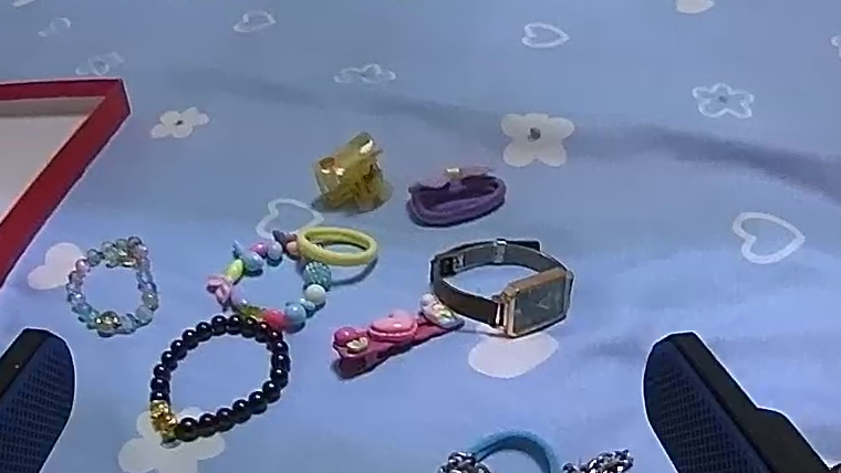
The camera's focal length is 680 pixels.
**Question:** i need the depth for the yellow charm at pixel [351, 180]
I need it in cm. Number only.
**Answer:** 36.8

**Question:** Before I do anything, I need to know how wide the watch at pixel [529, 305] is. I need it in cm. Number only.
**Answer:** 6.2

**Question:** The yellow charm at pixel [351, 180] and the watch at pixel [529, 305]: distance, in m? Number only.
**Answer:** 0.130

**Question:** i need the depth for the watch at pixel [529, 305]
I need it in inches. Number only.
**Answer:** 10.7

